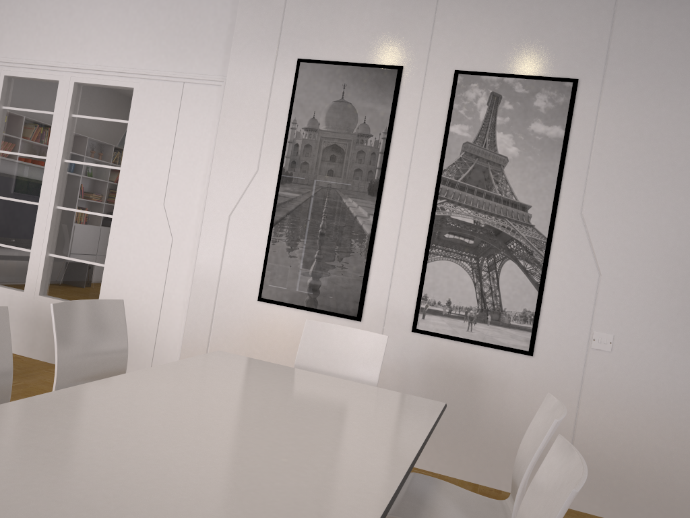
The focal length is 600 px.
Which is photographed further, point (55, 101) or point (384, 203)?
point (55, 101)

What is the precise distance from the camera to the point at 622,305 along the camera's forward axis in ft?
12.0

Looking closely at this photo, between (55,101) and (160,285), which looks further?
(55,101)

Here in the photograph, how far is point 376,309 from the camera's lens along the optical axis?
13.4 feet

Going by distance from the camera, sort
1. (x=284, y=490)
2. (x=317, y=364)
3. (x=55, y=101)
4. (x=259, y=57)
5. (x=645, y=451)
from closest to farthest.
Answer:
(x=284, y=490) → (x=317, y=364) → (x=645, y=451) → (x=259, y=57) → (x=55, y=101)

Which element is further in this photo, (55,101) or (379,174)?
(55,101)

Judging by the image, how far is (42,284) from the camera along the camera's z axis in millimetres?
5100

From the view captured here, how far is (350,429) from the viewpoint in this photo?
2.15 meters

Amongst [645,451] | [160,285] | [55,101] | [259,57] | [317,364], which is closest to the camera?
[317,364]

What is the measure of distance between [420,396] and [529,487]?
2.23 m

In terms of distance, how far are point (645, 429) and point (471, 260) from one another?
1441 mm

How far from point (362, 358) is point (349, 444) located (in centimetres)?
123

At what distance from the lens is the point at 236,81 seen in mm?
4467

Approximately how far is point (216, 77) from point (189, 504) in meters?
3.88

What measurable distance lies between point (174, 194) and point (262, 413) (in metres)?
2.98

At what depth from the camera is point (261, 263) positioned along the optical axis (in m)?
4.34

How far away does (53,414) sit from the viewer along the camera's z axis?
1.80 meters

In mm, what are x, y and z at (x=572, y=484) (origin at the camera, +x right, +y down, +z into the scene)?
(552, 578, 1450)

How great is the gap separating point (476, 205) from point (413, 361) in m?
1.12

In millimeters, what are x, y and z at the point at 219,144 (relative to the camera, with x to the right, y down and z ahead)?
(-943, -763, 4484)

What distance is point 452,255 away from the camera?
394 cm

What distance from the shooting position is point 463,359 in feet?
12.8

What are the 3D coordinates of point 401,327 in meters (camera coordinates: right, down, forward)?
(0.38, 0.55, 4.04)
